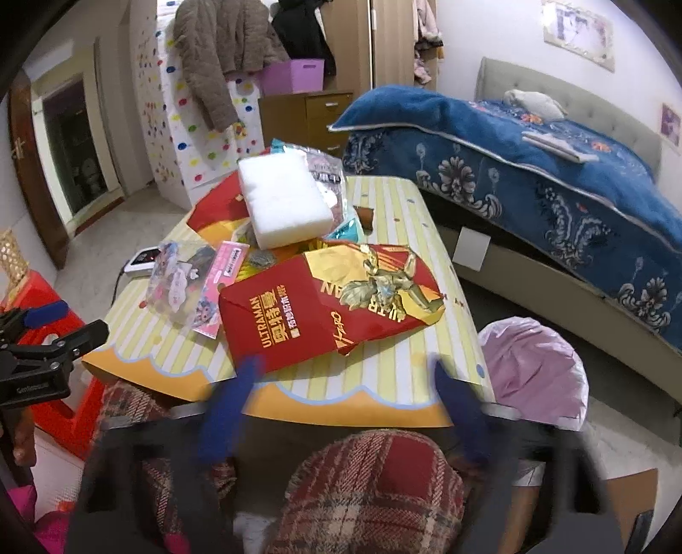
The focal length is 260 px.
Let me know the depth of point x=281, y=200.
A) 0.10 m B) 0.46 m C) 0.22 m
Answer: C) 0.22 m
Determine whether point x=132, y=365 is positioned farther from the camera than point x=483, y=128.
A) No B) Yes
Answer: A) No
Work out how far point x=301, y=378 is from point x=374, y=499.
A) 0.11 m B) 0.02 m C) 0.05 m D) 0.24 m
Answer: A) 0.11 m
depth of point x=374, y=499
A) 0.22 m B) 0.12 m C) 0.04 m D) 0.07 m
Answer: B) 0.12 m
What is the distance between the camera and point x=120, y=244?
A) 1.29 m B) 0.35 m C) 0.68 m D) 0.19 m
Answer: A) 1.29 m
What is the true 3D distance from point x=501, y=418 to point x=281, y=200?
A) 0.34 m B) 0.22 m
Answer: B) 0.22 m
